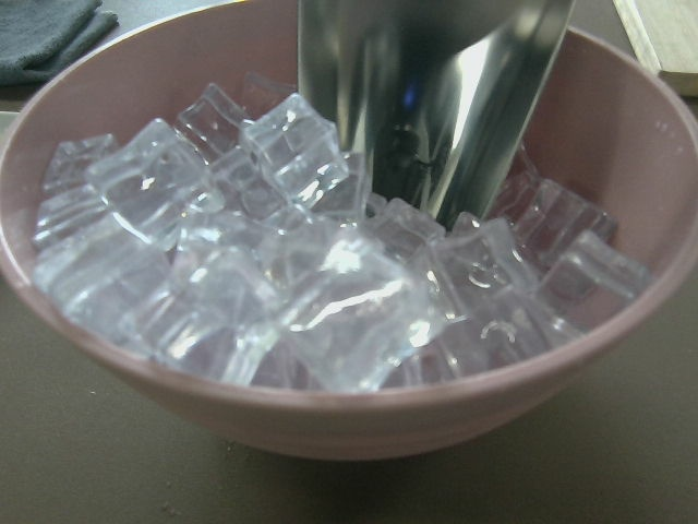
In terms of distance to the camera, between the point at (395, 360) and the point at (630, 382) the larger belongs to the point at (630, 382).
